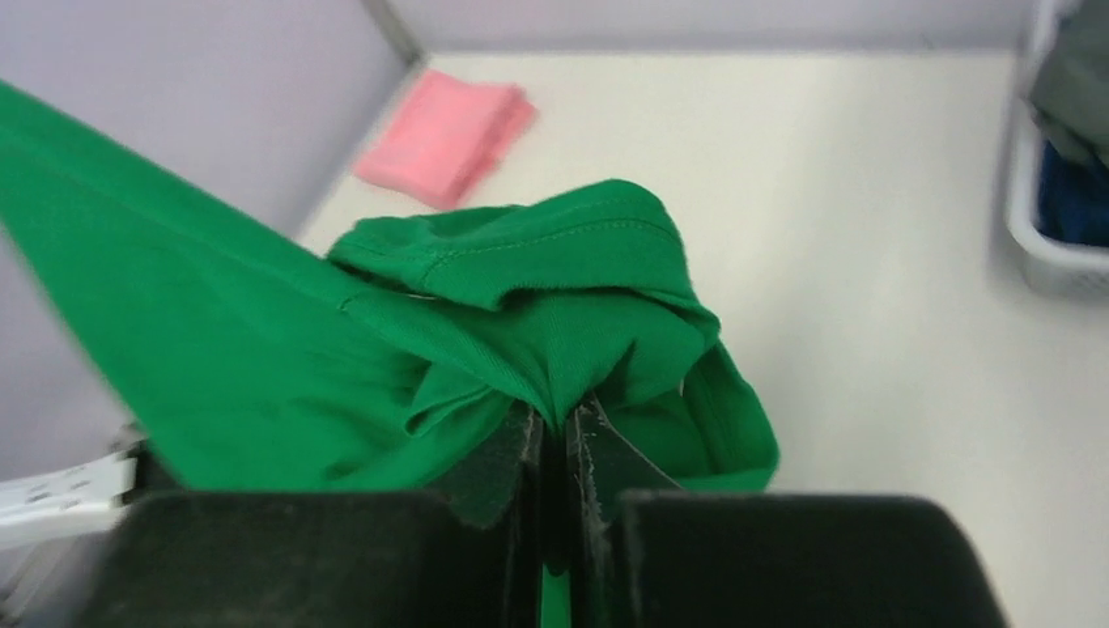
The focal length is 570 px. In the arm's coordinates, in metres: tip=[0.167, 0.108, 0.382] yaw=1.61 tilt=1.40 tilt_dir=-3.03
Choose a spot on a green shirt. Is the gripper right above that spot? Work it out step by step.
Green shirt: at (549, 301)
Spot straight below the gripper: (556, 390)
Error right in the picture ≈ 0.006 m
Error up in the picture ≈ 0.016 m
Picture right, in the arm's axes = (cos(yaw), sin(yaw)) = (cos(1.61), sin(1.61)) = (-0.039, 0.999)
Picture up, in the arm's axes = (-sin(yaw), cos(yaw)) = (-0.999, -0.039)
Move = error right × picture right + error up × picture up = 0.006 × (-0.039, 0.999) + 0.016 × (-0.999, -0.039) = (-0.016, 0.005) m
New position = tip + move = (0.167, 0.108) + (-0.016, 0.005) = (0.151, 0.113) m
Distance to move = √((-0.016)² + 0.005²) = 0.017 m
Lined up (within 0.02 m)? 0.017 < 0.02, so yes
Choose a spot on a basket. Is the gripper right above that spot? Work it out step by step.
Basket: at (1048, 250)
Spot straight below the gripper: (556, 390)
Error right in the picture ≈ 0.261 m
Error up in the picture ≈ 0.180 m
Picture right, in the arm's axes = (cos(yaw), sin(yaw)) = (cos(1.61), sin(1.61)) = (-0.039, 0.999)
Picture up, in the arm's axes = (-sin(yaw), cos(yaw)) = (-0.999, -0.039)
Move = error right × picture right + error up × picture up = 0.261 × (-0.039, 0.999) + 0.180 × (-0.999, -0.039) = (-0.190, 0.254) m
New position = tip + move = (0.167, 0.108) + (-0.190, 0.254) = (-0.023, 0.362) m
Distance to move = √((-0.190)² + 0.254²) = 0.317 m
Lined up (within 0.02 m)? 0.317 ≥ 0.02, so no
